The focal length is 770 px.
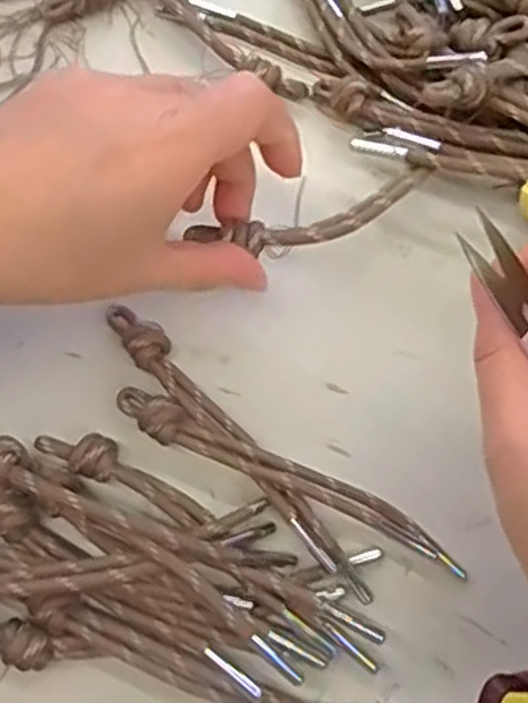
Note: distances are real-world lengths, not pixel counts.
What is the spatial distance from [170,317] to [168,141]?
0.301 ft

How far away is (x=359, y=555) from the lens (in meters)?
0.290

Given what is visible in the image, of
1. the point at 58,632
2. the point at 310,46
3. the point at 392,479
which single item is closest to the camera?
the point at 58,632

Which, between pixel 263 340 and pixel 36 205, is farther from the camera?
pixel 263 340

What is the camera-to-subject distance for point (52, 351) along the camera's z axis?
31.0 cm

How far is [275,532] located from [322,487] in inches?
1.04

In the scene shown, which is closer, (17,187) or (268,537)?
(17,187)

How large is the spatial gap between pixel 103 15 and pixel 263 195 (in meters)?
0.119

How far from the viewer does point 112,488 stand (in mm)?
295

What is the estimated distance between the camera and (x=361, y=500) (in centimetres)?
29.2

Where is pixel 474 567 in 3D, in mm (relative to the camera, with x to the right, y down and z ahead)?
(80, 82, 297)

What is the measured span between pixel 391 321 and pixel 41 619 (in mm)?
177

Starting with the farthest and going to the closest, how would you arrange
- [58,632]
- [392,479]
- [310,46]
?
[310,46], [392,479], [58,632]

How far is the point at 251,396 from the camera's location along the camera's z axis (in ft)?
1.023

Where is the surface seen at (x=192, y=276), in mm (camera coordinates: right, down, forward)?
(-26, -27, 275)

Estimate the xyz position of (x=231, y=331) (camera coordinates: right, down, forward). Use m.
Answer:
(-0.013, -0.008, 0.315)

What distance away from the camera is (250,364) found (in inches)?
12.35

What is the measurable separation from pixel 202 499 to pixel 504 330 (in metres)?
0.133

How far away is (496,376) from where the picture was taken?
0.749ft

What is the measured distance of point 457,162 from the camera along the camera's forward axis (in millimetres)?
307

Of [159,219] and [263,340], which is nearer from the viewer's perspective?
[159,219]

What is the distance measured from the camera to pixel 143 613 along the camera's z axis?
0.902ft

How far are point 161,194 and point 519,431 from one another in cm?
12.9
